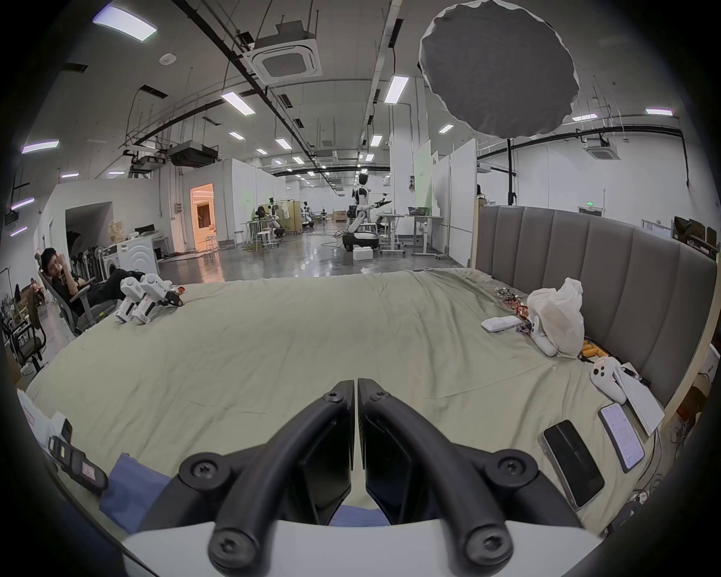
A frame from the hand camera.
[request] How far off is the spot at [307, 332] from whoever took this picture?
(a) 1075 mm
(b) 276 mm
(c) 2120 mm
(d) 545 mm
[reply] (d) 545 mm
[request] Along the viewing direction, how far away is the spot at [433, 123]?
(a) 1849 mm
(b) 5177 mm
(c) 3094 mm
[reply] (b) 5177 mm
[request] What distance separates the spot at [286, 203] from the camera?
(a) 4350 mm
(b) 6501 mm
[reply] (b) 6501 mm
